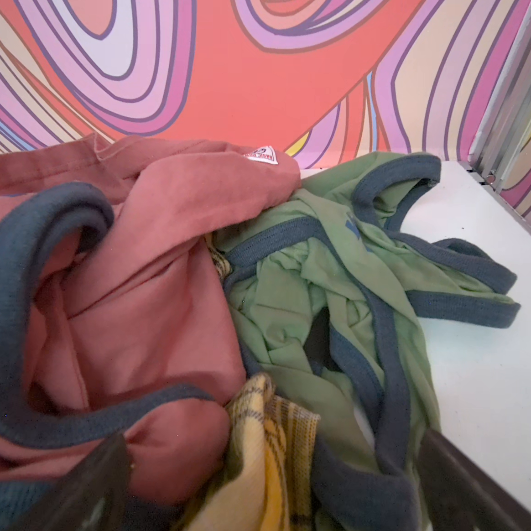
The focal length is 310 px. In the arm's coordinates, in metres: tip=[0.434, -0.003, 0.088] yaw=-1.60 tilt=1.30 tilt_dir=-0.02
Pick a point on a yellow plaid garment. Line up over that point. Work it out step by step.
Yellow plaid garment: at (251, 508)
Going straight down, the gripper lands at: (266, 468)
Offset right in the image ≈ -0.005 m
Offset up in the image ≈ -0.010 m
Image right, in the arm's axes = (cos(yaw), sin(yaw)) = (cos(-1.60), sin(-1.60)) = (-0.029, -1.000)
Image up, in the arm's axes = (-sin(yaw), cos(yaw)) = (1.000, -0.029)
Move = offset right × image right + offset up × image up = -0.005 × (-0.029, -1.000) + (-0.010) × (1.000, -0.029) = (-0.010, 0.005) m
Goal = tip + move = (0.434, -0.003) + (-0.010, 0.005) = (0.424, 0.002) m
Distance to move = √((-0.010)² + 0.005²) = 0.011 m
Lined up already (within 0.02 m)? 0.011 < 0.02, so yes
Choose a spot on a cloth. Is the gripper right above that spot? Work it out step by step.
Cloth: at (41, 327)
Going straight down, the gripper lands at: (266, 468)
Offset right in the image ≈ -0.081 m
Offset up in the image ≈ 0.036 m
Image right, in the arm's axes = (cos(yaw), sin(yaw)) = (cos(-1.60), sin(-1.60)) = (-0.029, -1.000)
Image up, in the arm's axes = (-sin(yaw), cos(yaw)) = (1.000, -0.029)
Move = offset right × image right + offset up × image up = -0.081 × (-0.029, -1.000) + 0.036 × (1.000, -0.029) = (0.038, 0.080) m
Goal = tip + move = (0.434, -0.003) + (0.038, 0.080) = (0.472, 0.077) m
Distance to move = √(0.038² + 0.080²) = 0.089 m
Lined up (within 0.02 m)? 0.089 ≥ 0.02, so no
